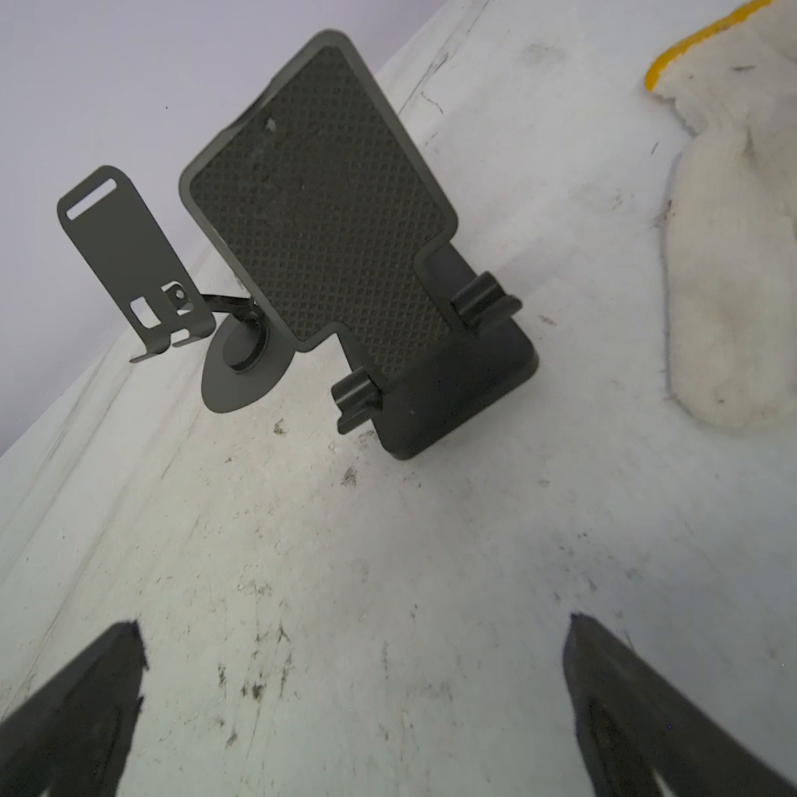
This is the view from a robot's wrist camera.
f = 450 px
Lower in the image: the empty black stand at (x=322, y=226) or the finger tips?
the finger tips

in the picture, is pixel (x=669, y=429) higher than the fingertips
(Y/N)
Y

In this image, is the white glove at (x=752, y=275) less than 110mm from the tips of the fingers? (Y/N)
N

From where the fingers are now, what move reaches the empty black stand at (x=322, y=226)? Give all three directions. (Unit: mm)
left: 6mm, up: 65mm, forward: 90mm

